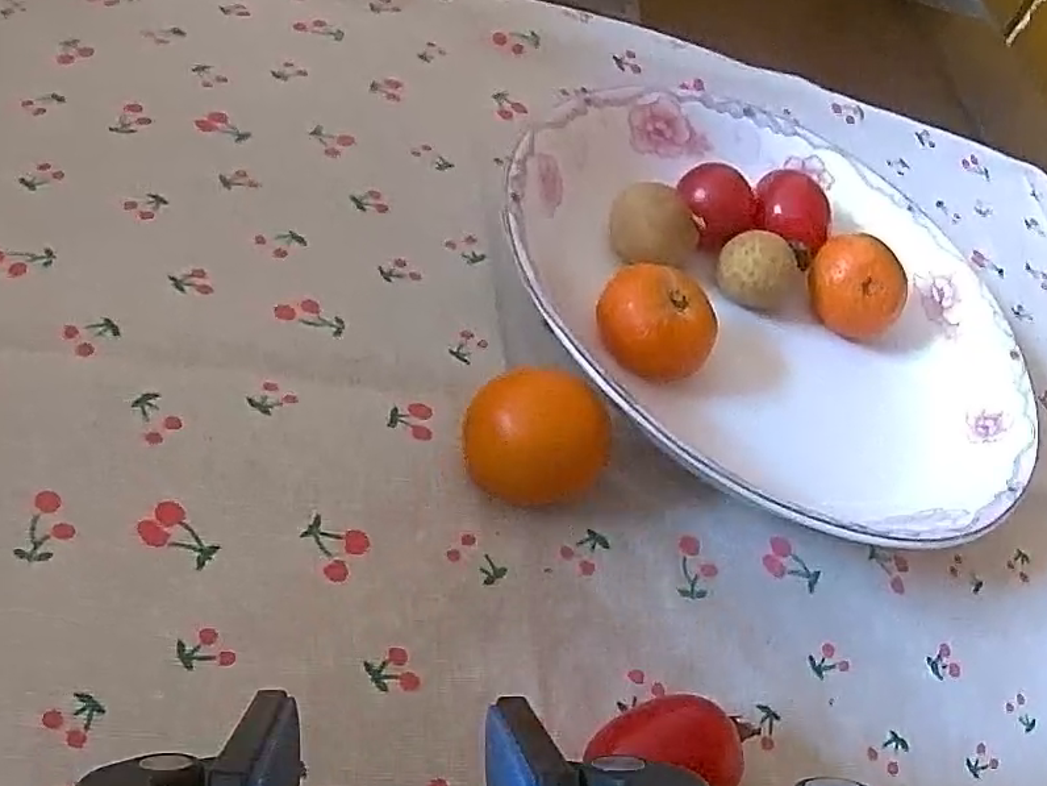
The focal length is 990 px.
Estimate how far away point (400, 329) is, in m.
0.270
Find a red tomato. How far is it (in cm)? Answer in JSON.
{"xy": [692, 733], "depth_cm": 19.6}
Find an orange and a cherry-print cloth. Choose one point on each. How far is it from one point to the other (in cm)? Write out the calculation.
Orange: pixel (532, 425), depth ≈ 23.0 cm
Cherry-print cloth: pixel (12, 407), depth ≈ 22.4 cm
Difference in the image plane ≈ 12.5 cm
Depth difference = 23.0 − 22.4 = 0.6 cm
Distance = √(difference in the image plane² + depth difference²) = √(12.5² + 0.6²) = 12.5 cm
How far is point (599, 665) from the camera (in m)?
0.228
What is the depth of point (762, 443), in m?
0.271
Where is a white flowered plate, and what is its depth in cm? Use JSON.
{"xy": [904, 437], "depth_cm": 28.4}
